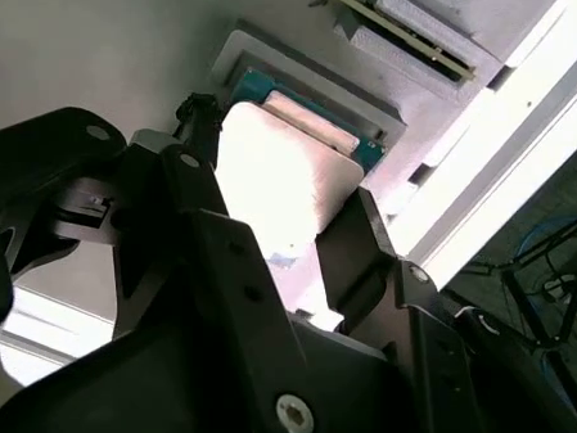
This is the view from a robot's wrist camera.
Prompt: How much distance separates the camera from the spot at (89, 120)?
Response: Somewhere near 10.6 centimetres.

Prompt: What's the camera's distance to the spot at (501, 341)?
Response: That's 11.6 centimetres.

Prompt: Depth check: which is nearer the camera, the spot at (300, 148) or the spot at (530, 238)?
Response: The spot at (300, 148) is nearer the lens.

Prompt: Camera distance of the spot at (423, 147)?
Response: The spot at (423, 147) sits about 16.9 centimetres away.

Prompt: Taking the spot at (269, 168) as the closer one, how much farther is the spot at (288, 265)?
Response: Approximately 2.2 centimetres.

